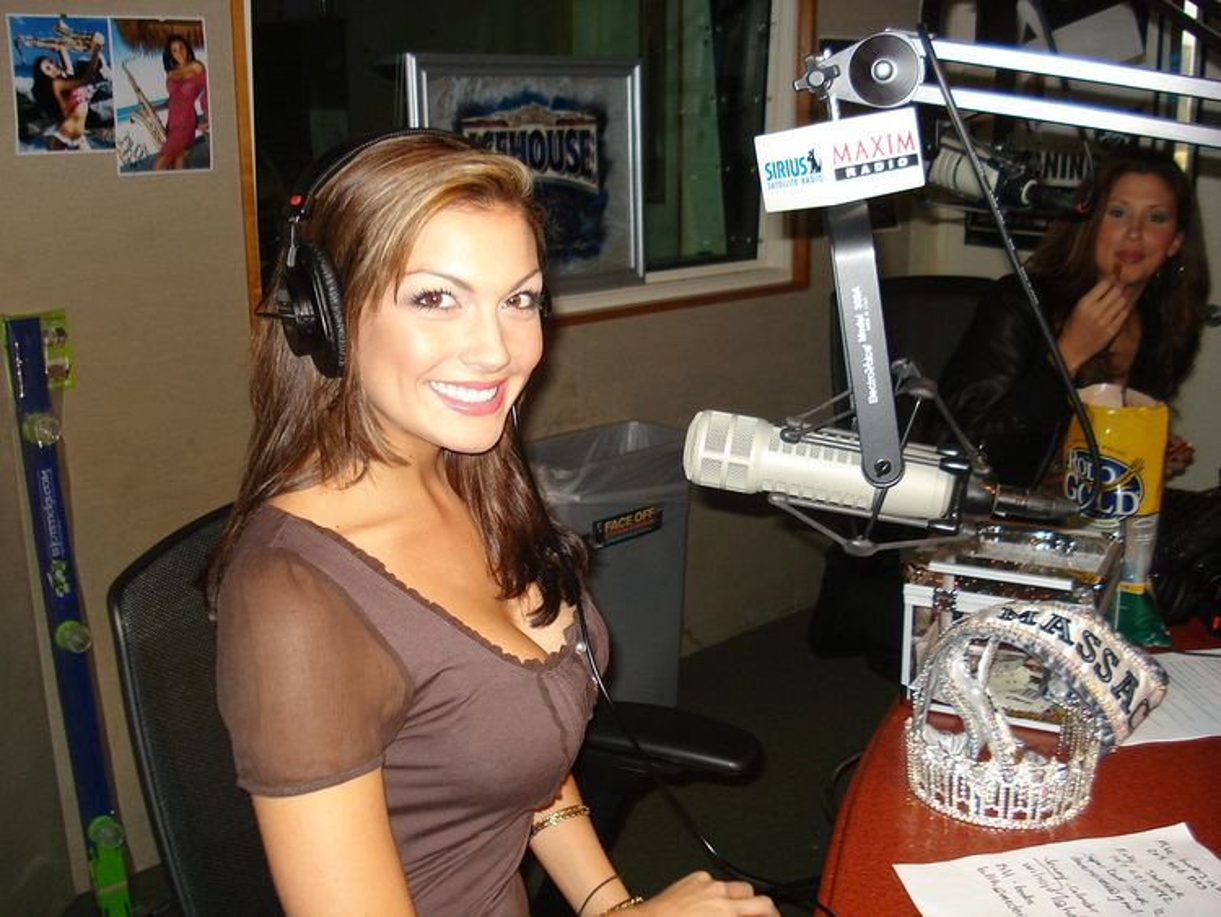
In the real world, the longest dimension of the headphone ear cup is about 10 centimeters.
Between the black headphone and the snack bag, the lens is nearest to the black headphone.
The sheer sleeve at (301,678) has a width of 19 centimeters.
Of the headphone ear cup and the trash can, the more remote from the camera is the trash can.
